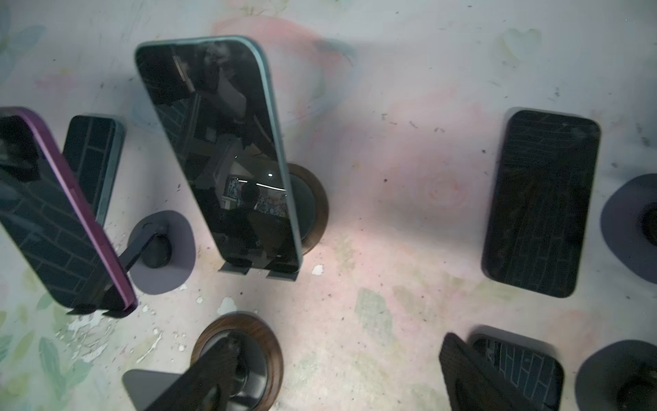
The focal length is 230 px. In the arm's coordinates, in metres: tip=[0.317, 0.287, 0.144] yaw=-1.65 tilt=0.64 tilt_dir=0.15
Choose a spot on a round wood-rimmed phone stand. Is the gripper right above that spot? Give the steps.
Round wood-rimmed phone stand: pixel (261, 356)
Where the gripper would land: (354, 293)
Error right in the image ≈ -0.087 m
Error up in the image ≈ -0.052 m
Image right, in the arm's axes = (cos(yaw), sin(yaw)) = (cos(-1.65), sin(-1.65)) = (-0.079, -0.997)
Image up, in the arm's axes = (-sin(yaw), cos(yaw)) = (0.997, -0.079)
Move = error right * image right + error up * image up = -0.087 * (-0.079, -0.997) + (-0.052) * (0.997, -0.079) = (-0.045, 0.091) m
New position = tip + move = (0.317, 0.287) + (-0.045, 0.091) = (0.272, 0.378) m
Length of the move = sqrt((-0.045)^2 + 0.091^2) = 0.102 m
Lined up (within 0.02 m)? 0.102 >= 0.02, so no
